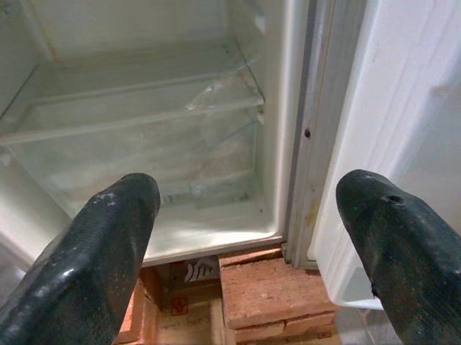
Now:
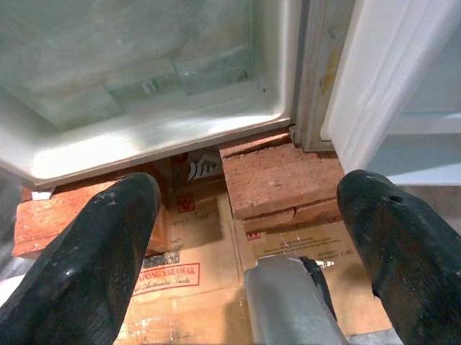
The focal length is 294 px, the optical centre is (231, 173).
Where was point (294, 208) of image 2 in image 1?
[285, 321]
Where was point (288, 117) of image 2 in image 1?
[281, 236]
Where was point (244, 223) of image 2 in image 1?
[236, 333]
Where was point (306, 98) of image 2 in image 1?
[295, 227]
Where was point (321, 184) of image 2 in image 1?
[309, 299]
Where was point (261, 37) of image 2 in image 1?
[261, 171]
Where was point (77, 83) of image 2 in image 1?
hidden
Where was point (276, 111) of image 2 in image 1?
[270, 229]
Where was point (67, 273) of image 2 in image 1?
on the gripper
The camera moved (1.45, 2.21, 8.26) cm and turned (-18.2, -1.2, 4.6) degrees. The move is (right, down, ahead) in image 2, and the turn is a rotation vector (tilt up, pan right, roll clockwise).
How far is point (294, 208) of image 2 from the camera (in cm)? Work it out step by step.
Same point in image 1: (285, 321)
Lens distortion: small
Without the rotation = (285, 321) rotated by (18.2, 1.2, -4.6) degrees = (293, 213)
Shift in y = 213 - 208 = 5 px, too small to triangulate
Estimated depth: about 51.6 cm
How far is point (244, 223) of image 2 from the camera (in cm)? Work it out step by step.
Same point in image 1: (236, 333)
Lens distortion: small
Without the rotation = (236, 333) rotated by (18.2, 1.2, -4.6) degrees = (249, 226)
Shift in x = 249 - 244 = 5 px, too small to triangulate
Estimated depth: about 52.0 cm
